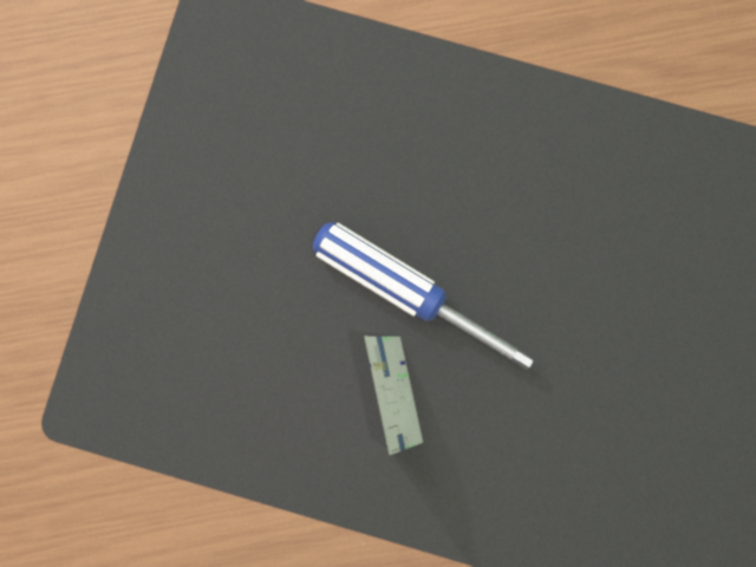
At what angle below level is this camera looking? Around 83 deg.
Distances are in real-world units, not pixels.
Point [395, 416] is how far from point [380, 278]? Around 74 mm.
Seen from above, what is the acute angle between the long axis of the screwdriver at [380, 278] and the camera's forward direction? Around 58 deg.
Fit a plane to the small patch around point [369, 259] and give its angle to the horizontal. Around 8 deg.
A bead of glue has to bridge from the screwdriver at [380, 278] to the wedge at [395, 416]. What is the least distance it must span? Around 14 mm.
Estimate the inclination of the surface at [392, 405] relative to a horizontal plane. Around 72 deg.
